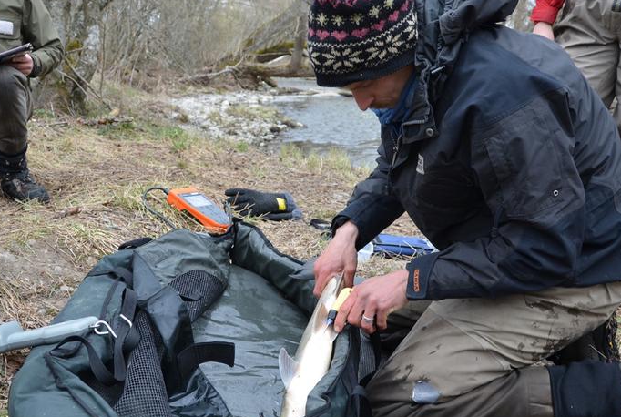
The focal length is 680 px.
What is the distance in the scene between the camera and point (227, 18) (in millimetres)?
19036

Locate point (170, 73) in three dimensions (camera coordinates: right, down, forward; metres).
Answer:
(-3.12, -3.02, 15.06)

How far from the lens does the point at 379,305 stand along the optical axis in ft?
7.21

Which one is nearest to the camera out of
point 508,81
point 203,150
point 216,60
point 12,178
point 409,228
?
point 508,81

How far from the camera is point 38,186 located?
4.29 meters

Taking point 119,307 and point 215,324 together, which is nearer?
point 119,307

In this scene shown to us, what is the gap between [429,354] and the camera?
2.26 m

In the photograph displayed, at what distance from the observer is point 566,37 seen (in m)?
3.32

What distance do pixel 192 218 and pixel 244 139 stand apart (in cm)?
570

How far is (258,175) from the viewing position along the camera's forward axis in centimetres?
609

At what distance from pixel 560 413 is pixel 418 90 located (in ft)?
3.63

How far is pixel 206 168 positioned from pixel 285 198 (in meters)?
1.31

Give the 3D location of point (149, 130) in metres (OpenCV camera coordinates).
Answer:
(-1.83, -0.89, 7.66)

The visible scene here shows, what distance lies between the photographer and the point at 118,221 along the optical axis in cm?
394

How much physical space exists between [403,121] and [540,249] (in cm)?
55

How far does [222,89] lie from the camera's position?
52.4 ft

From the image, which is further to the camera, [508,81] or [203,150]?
[203,150]

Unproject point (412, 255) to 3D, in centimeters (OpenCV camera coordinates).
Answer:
(62, 29, 416)

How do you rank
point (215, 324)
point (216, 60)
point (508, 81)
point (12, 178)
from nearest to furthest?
point (508, 81), point (215, 324), point (12, 178), point (216, 60)

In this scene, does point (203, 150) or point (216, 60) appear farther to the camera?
point (216, 60)

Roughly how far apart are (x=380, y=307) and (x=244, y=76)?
15.8 m

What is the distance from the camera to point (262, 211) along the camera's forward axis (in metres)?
4.60

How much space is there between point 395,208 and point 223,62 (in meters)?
15.9
